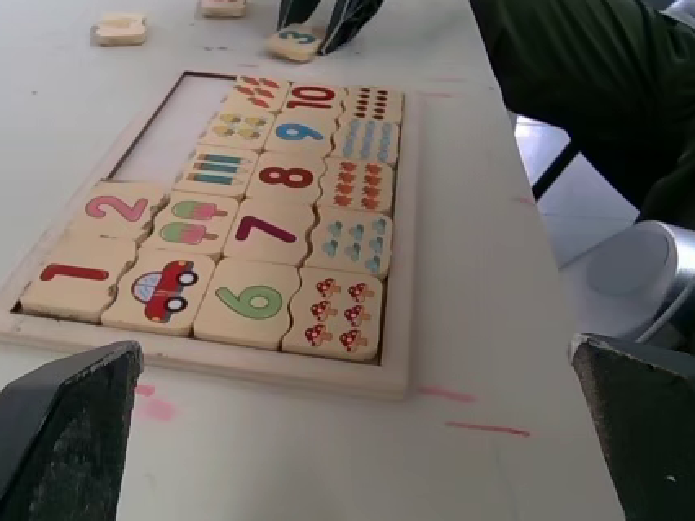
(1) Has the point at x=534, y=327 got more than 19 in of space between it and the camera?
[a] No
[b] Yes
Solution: [a] No
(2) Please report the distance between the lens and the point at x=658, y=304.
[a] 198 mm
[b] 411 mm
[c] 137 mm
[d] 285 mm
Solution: [b] 411 mm
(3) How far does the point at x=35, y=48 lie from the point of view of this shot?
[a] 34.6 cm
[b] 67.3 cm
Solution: [a] 34.6 cm
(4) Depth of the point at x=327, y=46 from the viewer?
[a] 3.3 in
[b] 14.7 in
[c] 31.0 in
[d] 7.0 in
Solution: [b] 14.7 in
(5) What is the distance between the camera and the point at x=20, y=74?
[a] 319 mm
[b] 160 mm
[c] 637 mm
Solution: [a] 319 mm
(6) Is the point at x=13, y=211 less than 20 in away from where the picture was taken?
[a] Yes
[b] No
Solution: [a] Yes
